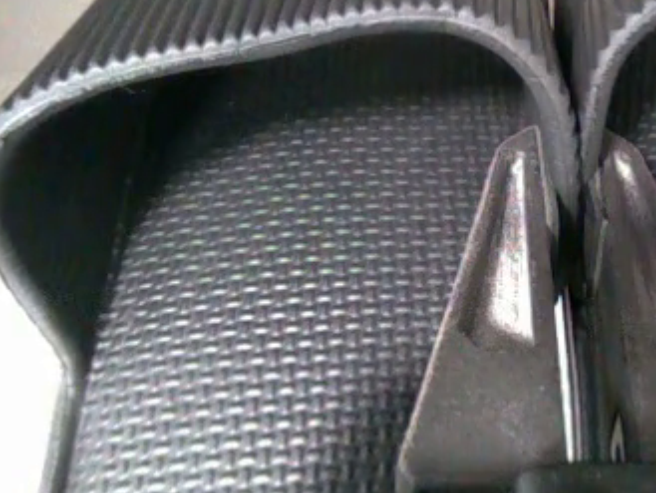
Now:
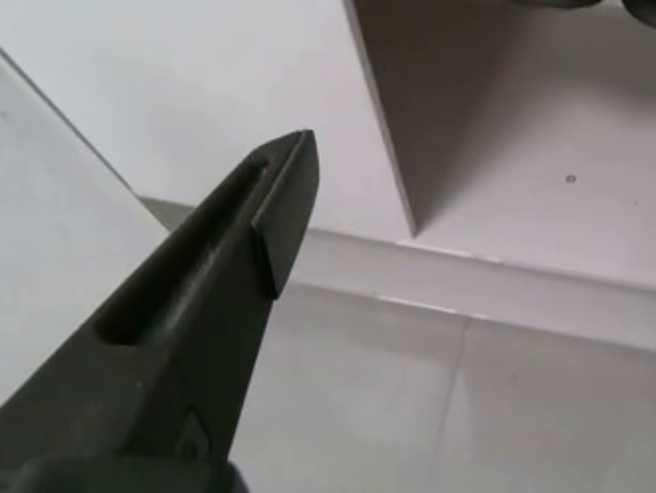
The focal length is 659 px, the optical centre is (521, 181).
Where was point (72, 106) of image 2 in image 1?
out of view
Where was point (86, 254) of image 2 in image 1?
out of view
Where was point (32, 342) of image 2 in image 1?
out of view
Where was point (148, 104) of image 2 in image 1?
out of view
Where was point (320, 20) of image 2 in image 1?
out of view
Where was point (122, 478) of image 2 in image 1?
on the gripper
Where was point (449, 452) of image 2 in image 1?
out of view
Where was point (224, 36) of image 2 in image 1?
out of view
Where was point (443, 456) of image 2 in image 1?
out of view
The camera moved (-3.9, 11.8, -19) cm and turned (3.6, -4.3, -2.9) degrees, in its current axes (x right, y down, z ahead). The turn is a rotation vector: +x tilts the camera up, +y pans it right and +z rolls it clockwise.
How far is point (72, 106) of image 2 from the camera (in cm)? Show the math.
In image 1: out of view, so can't triangulate
Depth ~ 47.2 cm
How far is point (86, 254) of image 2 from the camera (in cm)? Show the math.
In image 1: out of view, so can't triangulate
Depth ~ 71.0 cm
